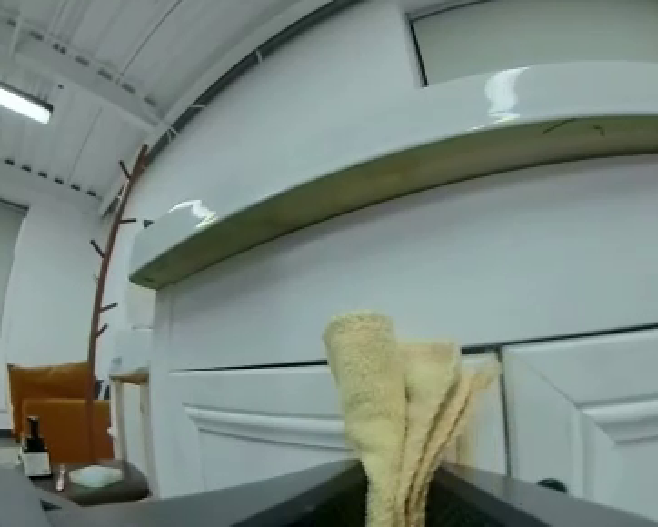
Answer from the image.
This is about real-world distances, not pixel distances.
Can you estimate how far the spot at pixel <358, 320> is from the spot at pixel <631, 431>? No need to be exact. Tell me briefly. 132 millimetres or so.
How far away from the viewer does the spot at pixel <629, 506> sit? No need to be exact. Tell me briefly. I'd estimate 42 millimetres.
Please identify which of the spot at pixel <631, 431> and the spot at pixel <157, 346> is nearest the camera. Tell me briefly. The spot at pixel <631, 431>, it seems.
What depth does the camera see the spot at pixel <478, 264> at? No need to be exact. Tell me briefly. Maybe 123 millimetres.
Next: the spot at pixel <171, 413> or the spot at pixel <358, 320>, which is closer to the camera? Tell me briefly. The spot at pixel <358, 320>, I think.
